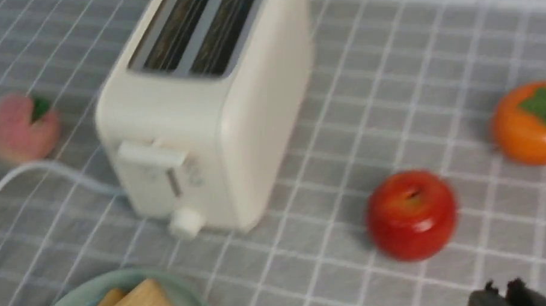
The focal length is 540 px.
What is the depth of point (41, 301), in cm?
53.9
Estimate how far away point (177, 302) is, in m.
0.511
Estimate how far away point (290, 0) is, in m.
0.488
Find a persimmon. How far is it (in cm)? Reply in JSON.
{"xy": [542, 121], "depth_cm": 49.5}
